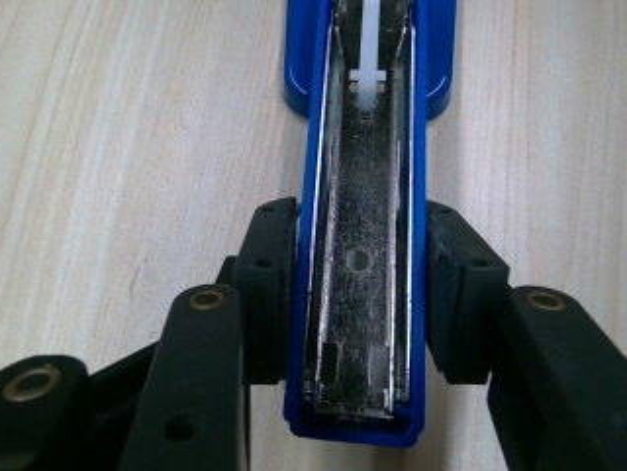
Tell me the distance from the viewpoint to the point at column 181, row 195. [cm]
12.8
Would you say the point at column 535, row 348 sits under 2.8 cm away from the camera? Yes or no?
no
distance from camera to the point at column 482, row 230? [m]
0.117
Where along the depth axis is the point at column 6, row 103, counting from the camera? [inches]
5.6
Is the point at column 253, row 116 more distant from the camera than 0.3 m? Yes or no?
no
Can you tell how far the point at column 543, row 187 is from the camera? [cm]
11.9
